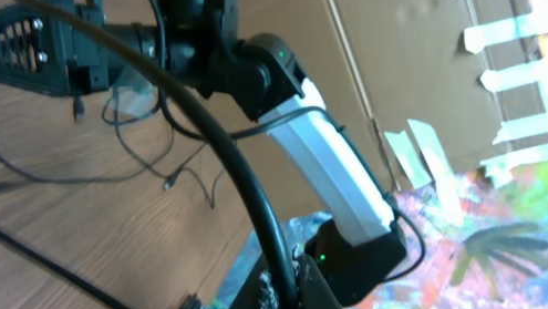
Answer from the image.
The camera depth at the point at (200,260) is 0.823 meters.
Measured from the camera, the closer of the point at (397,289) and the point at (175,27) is the point at (175,27).
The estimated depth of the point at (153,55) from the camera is 0.318 meters.
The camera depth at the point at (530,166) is 0.893 meters.
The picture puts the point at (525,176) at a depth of 0.904 meters.
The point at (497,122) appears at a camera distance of 0.885 meters.
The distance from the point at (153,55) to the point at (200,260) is 0.603 meters.
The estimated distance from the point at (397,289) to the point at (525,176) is 0.486 meters.
